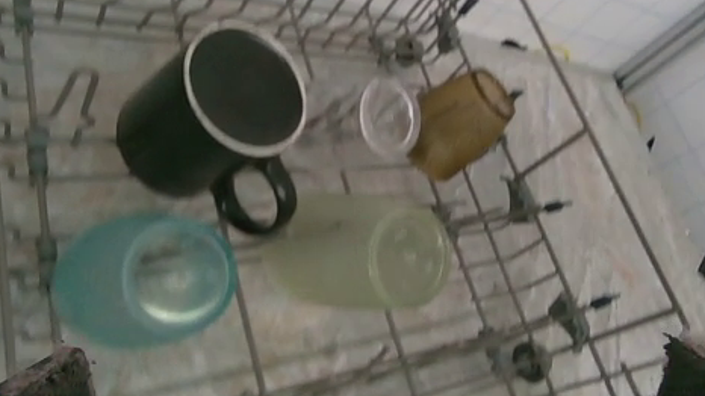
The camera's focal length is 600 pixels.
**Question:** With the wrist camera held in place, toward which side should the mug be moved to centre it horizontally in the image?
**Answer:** Right

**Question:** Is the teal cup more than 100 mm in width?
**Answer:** No

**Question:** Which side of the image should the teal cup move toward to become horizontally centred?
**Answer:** Right

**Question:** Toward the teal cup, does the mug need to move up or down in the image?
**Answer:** Down

